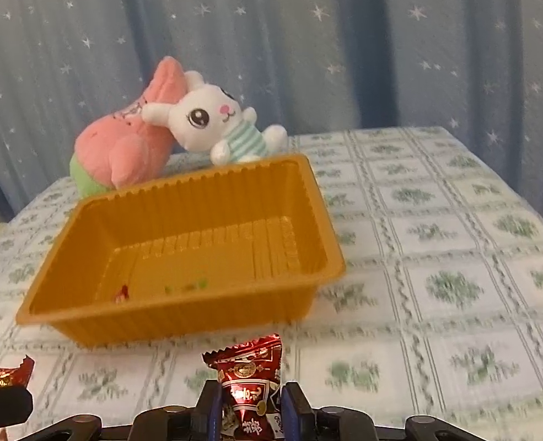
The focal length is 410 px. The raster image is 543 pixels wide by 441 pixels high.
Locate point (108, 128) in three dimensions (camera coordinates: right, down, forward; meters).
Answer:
(-0.229, -0.138, 0.550)

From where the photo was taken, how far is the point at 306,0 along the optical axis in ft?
2.121

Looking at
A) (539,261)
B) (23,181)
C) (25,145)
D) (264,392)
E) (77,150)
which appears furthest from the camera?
(23,181)

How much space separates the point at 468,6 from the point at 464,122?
23.4 centimetres

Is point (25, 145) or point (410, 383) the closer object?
point (410, 383)

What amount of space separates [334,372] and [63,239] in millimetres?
303

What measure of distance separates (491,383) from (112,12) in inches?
38.81

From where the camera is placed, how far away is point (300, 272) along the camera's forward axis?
1.280 ft

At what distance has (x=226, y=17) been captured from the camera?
0.774 meters

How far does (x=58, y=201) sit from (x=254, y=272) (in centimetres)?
48.2

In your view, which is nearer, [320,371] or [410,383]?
[410,383]

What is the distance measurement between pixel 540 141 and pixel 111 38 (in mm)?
954

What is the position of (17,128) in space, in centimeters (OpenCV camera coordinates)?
(-77.0, -31.8, 108.6)

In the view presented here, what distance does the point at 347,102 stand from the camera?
2.388 ft

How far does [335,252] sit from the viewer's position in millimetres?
305

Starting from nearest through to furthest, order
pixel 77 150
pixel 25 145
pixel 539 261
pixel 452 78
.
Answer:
1. pixel 539 261
2. pixel 77 150
3. pixel 452 78
4. pixel 25 145

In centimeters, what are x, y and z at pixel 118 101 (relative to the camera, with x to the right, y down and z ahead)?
(-36.3, -30.1, 93.2)

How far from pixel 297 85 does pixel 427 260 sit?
0.492 metres

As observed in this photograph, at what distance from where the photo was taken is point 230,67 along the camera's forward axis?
2.705 ft

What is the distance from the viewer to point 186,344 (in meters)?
0.329

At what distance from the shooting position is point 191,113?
0.546m

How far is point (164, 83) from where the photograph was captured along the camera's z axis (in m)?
0.569

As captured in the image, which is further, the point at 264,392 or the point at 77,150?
the point at 77,150
